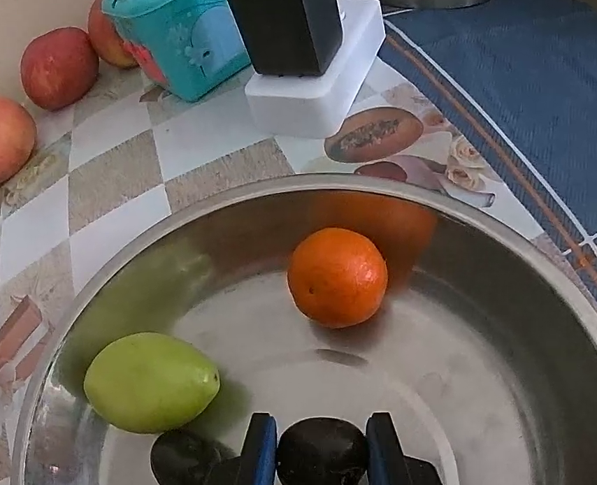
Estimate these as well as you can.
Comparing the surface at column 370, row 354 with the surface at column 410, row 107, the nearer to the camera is the surface at column 370, row 354.
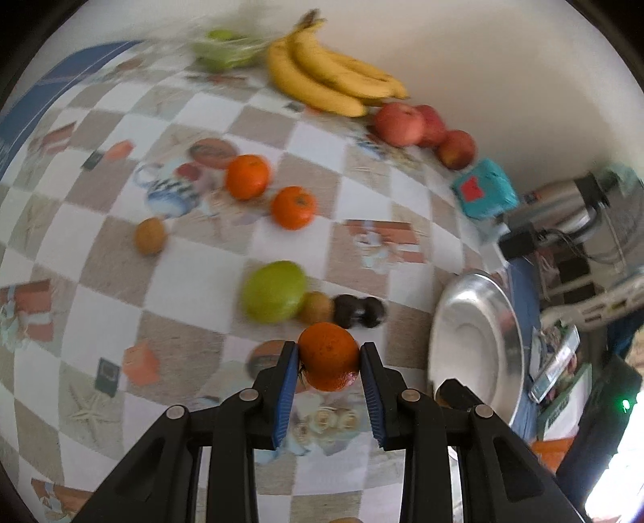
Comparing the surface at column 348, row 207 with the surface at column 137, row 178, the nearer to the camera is the surface at column 137, row 178.
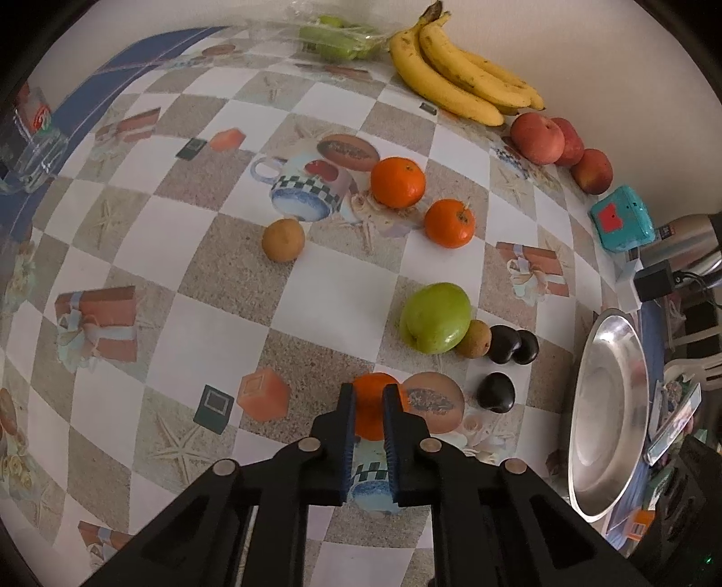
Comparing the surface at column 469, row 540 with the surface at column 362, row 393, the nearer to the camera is the surface at column 469, row 540.
